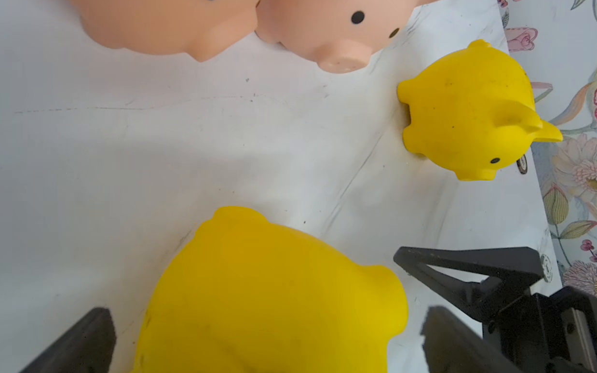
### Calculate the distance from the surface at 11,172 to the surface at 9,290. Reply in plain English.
The estimated distance from the surface at 9,290 to the surface at 11,172 is 1.8 inches.

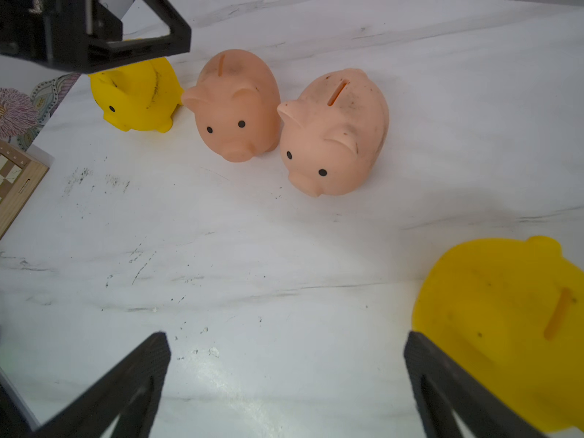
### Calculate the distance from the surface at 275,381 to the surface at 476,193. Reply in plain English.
The estimated distance from the surface at 476,193 to the surface at 275,381 is 10.9 inches.

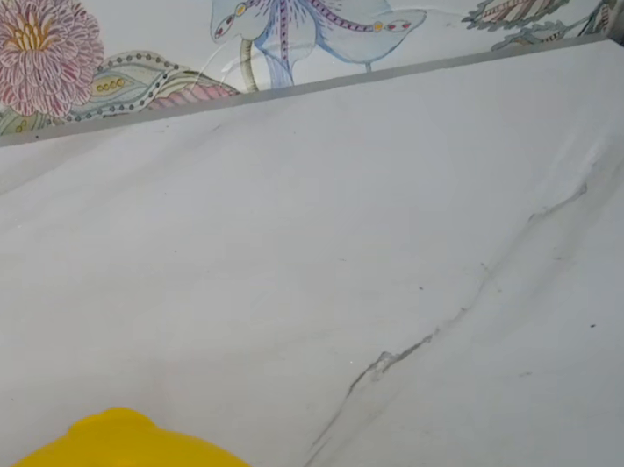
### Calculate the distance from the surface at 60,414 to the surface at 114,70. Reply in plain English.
The estimated distance from the surface at 114,70 to the surface at 60,414 is 10.6 inches.

